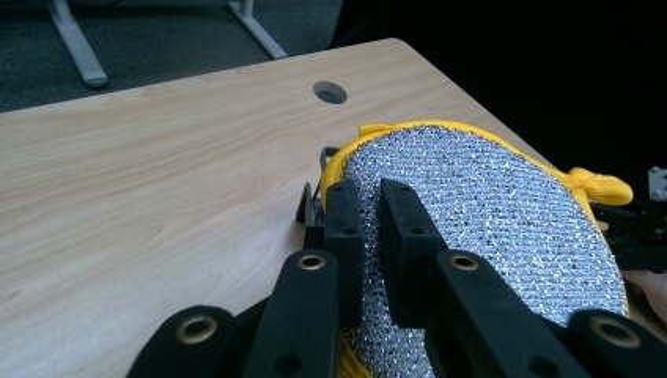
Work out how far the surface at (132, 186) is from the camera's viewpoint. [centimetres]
30.8 cm
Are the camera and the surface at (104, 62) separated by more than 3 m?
Nope
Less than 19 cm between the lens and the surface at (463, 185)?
Yep
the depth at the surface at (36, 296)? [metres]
0.236 m
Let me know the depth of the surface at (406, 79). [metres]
0.561 m
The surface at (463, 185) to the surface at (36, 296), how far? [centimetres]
29.0 cm
